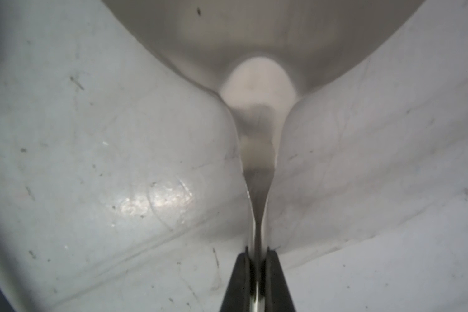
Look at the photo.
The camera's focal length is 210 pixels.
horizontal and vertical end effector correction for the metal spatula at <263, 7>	2mm right, then 95mm up
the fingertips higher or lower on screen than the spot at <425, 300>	higher
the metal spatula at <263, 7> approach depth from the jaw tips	14mm
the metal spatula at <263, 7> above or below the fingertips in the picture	above
